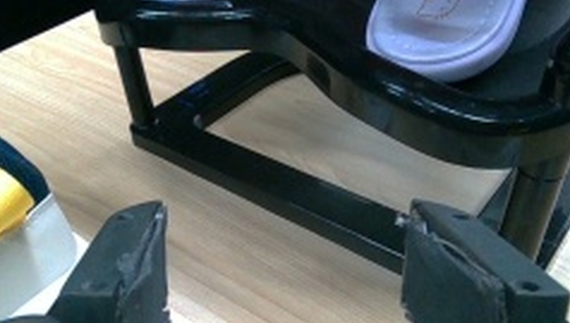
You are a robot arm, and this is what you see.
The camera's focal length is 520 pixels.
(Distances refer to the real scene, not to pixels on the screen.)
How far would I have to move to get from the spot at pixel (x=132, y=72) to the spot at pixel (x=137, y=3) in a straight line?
6.9 cm

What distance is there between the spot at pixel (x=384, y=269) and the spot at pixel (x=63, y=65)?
36.7 cm

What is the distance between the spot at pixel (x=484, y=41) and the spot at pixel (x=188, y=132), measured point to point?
21.3 cm

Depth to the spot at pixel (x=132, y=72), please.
33.7 cm

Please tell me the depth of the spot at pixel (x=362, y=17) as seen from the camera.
22.7 cm

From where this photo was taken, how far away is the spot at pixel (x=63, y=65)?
48.2 cm

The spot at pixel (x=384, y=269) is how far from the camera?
26.3 cm

